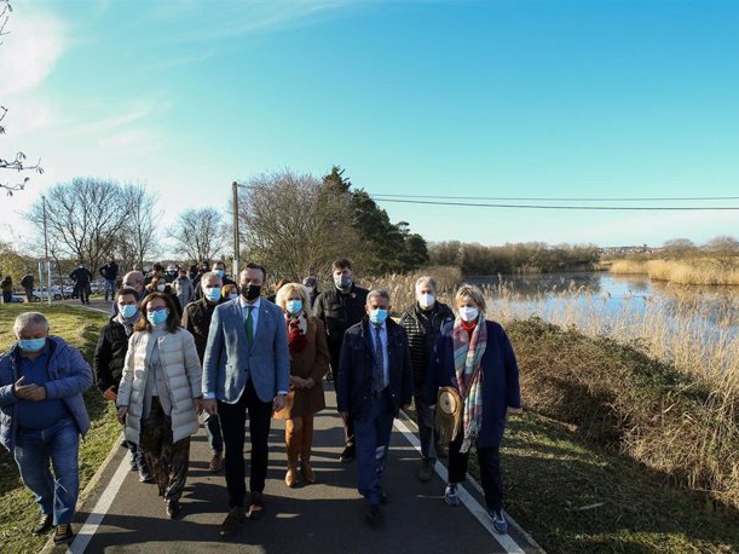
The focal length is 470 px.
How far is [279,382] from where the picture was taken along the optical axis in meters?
3.79

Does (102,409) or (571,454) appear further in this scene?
(102,409)

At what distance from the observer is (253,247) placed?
2551 cm

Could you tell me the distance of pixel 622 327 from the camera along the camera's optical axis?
8930 millimetres

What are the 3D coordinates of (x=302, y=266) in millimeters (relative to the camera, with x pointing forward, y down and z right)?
(24914, -537, -3493)

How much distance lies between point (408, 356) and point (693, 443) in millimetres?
3902

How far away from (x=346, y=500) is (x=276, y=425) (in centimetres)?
220

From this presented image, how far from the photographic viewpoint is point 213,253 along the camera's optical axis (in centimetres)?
5813

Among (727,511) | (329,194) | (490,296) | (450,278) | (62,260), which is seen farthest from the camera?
(62,260)

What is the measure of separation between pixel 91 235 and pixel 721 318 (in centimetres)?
5131

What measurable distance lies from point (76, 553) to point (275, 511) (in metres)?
1.38

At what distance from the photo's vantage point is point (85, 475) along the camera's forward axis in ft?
15.2

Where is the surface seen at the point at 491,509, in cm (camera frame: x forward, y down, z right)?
(366, 180, 95)

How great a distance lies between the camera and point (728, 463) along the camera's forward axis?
5.24 meters

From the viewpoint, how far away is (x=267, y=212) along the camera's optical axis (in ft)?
82.2

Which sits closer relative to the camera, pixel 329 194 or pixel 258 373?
pixel 258 373

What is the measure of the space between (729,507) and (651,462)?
2.83 feet

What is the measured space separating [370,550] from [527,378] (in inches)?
194

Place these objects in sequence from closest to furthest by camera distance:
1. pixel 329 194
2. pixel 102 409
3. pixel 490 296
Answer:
pixel 102 409
pixel 490 296
pixel 329 194

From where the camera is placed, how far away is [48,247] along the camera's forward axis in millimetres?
45073

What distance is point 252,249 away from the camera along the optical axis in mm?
25635

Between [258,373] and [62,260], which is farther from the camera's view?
[62,260]

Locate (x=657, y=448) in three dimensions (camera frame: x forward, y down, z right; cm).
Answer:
(575, 208, 351)
